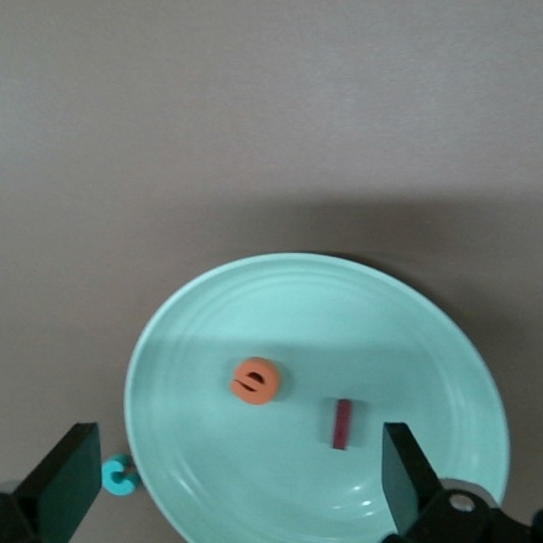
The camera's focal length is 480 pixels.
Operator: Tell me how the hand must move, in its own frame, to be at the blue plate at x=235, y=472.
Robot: 1.2 centimetres to the left, then 7.7 centimetres down, then 10.9 centimetres forward.
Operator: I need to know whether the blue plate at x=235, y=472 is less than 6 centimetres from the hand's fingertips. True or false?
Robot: False.
